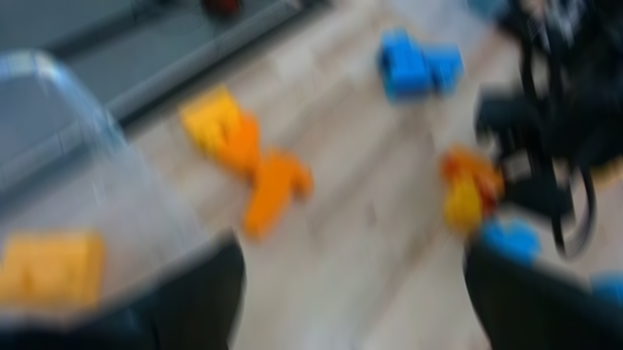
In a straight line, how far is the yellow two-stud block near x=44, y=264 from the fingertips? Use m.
0.309 metres
